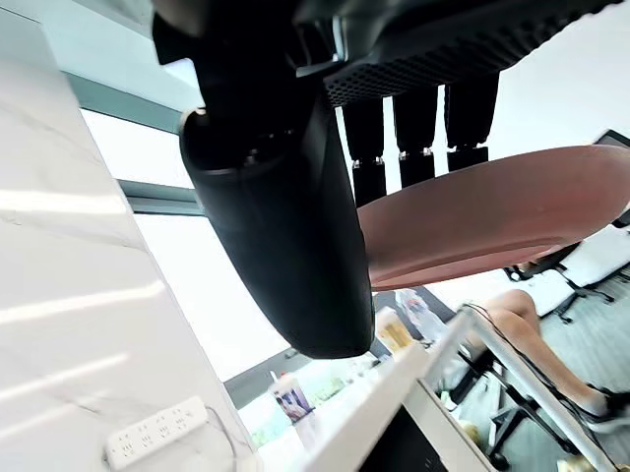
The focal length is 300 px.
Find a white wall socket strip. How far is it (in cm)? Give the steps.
Position in the image: (157, 431)
Opposite edges: (148, 417), (162, 446)
Apparent size = √((162 - 148)² + (446 - 417)²) = 32 px
Physical size ≈ 6.8 cm
Distance = focal length × physical size / apparent size = 300 × 6.8 / 32 = 63.8 cm
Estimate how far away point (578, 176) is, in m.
0.082
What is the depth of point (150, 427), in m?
0.633
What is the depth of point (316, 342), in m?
0.099
